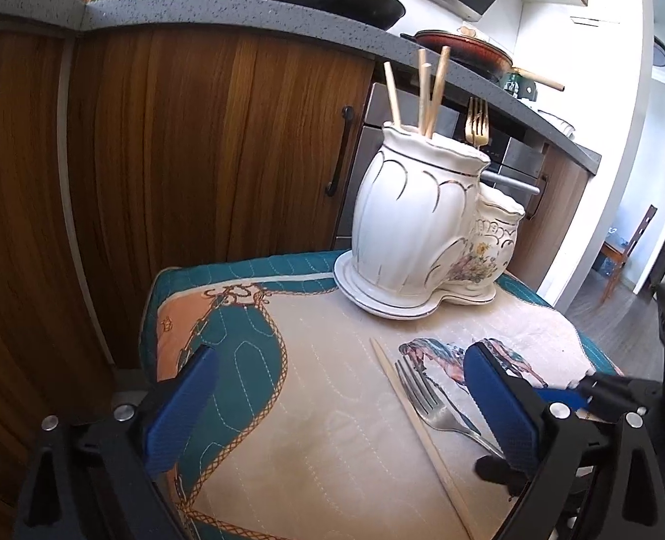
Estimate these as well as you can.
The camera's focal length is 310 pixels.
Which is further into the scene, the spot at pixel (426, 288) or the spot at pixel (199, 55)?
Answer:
The spot at pixel (199, 55)
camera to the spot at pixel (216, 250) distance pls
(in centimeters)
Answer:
48.7 centimetres
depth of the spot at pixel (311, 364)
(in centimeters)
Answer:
20.0 centimetres
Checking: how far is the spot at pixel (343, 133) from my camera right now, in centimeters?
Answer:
45.2 centimetres
